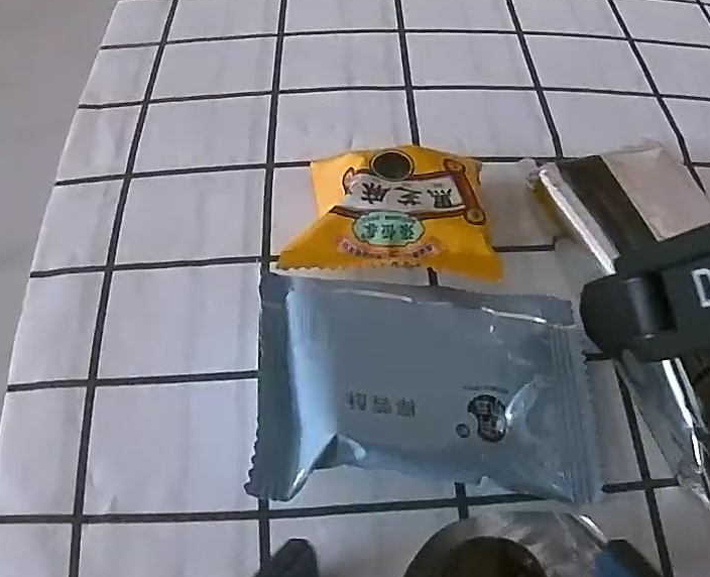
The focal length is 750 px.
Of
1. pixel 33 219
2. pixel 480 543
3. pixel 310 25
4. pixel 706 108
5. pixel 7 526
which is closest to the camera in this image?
pixel 480 543

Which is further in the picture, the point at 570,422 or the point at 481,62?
the point at 481,62

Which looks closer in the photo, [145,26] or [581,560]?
[581,560]

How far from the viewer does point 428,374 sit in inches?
6.75

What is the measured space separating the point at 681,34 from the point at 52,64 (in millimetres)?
261

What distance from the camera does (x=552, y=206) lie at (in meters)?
0.208

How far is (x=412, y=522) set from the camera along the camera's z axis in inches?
6.64

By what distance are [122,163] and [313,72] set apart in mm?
76

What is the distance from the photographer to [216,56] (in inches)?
10.93

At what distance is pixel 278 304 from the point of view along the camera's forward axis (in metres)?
0.179

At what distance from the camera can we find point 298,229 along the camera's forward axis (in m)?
0.222

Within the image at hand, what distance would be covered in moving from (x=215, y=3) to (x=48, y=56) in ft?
0.238

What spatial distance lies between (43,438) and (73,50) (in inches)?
6.89

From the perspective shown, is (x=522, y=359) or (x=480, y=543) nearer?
(x=480, y=543)

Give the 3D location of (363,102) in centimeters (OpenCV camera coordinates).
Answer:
(0.2, -6.5, 25.8)

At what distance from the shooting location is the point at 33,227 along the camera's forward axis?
0.750 ft

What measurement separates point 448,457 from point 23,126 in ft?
0.663

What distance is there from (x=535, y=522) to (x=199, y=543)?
0.255ft

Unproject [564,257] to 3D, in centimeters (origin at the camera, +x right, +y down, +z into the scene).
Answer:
(6.1, -1.0, 21.5)

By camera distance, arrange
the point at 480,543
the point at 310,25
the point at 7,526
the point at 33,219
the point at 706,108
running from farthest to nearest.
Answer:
the point at 310,25 > the point at 706,108 > the point at 33,219 > the point at 7,526 > the point at 480,543

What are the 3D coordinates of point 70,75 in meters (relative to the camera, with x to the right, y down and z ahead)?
(-0.114, -0.086, 0.278)

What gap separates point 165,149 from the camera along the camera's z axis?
0.246m

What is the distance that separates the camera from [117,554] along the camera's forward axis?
6.50 inches
